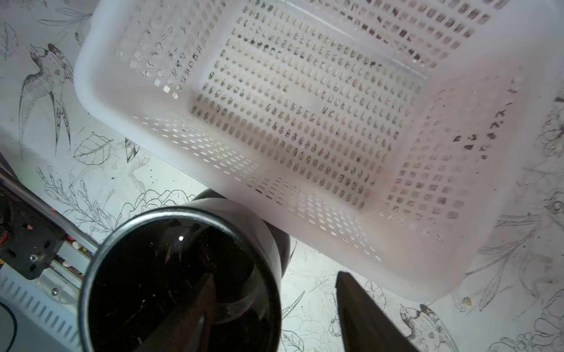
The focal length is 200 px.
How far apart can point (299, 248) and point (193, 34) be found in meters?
0.28

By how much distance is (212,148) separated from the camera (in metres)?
0.21

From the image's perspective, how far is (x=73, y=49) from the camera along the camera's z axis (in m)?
0.28

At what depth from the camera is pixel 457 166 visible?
0.19 m

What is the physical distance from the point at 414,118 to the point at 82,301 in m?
0.34

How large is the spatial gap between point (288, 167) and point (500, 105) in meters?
0.21

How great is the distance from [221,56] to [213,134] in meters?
0.10

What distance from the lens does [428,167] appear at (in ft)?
0.71

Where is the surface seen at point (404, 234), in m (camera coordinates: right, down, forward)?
(0.129, 0.058, 0.200)

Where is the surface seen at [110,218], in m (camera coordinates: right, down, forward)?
(-0.231, 0.060, 0.275)

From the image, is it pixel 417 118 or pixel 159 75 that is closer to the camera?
pixel 159 75

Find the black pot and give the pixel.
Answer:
[170, 274]

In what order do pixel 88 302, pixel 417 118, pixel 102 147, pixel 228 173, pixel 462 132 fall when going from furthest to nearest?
pixel 102 147 → pixel 417 118 → pixel 462 132 → pixel 228 173 → pixel 88 302

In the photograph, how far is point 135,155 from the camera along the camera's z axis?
0.905 feet

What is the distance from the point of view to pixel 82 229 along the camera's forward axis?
27.6 cm

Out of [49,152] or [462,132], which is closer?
[462,132]

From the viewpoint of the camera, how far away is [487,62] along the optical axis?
0.652ft

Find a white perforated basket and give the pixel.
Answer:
[214,146]

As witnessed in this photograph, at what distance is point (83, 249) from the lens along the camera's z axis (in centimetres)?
27.8
